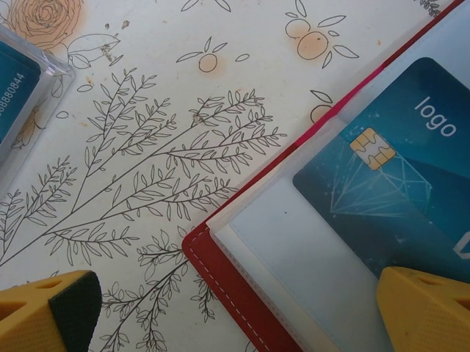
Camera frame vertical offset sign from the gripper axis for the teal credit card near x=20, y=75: up
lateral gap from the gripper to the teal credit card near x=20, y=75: left 0.09m
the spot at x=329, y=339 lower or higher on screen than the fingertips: lower
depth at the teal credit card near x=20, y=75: 0.12m
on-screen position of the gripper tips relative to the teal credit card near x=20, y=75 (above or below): below
